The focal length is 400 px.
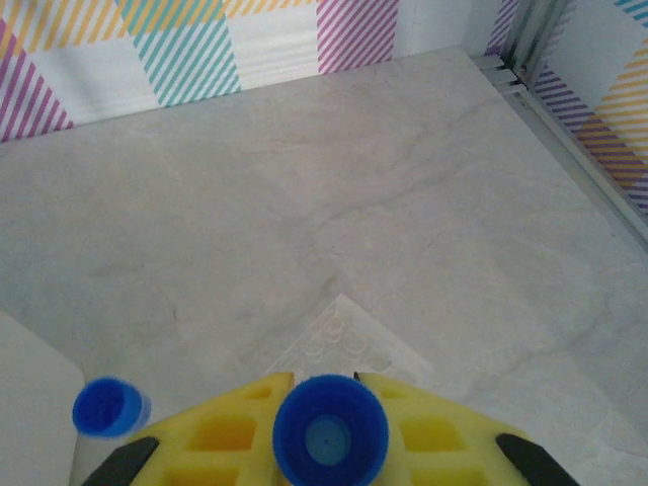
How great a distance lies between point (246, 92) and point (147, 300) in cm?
24.7

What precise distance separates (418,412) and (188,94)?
421mm

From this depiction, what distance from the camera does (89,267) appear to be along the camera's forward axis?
31.8 cm

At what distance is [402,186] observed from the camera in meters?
0.358

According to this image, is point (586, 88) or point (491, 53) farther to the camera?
point (491, 53)

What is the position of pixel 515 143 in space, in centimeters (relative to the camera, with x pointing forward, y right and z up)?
(38.4, 19.1, 9.8)

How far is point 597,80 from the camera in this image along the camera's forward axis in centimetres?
41.6

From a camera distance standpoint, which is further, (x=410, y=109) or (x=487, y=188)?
(x=410, y=109)

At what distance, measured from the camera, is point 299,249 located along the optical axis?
0.325 metres

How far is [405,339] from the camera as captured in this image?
284 millimetres

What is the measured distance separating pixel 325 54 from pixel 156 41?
0.169 metres

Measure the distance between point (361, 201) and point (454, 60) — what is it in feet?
0.771

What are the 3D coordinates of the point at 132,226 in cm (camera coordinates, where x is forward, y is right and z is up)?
(33.9, -16.0, 1.5)

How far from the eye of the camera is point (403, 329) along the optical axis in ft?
0.946

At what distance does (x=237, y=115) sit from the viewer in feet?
1.341

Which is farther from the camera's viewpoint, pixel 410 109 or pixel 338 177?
pixel 410 109

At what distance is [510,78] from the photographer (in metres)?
0.465
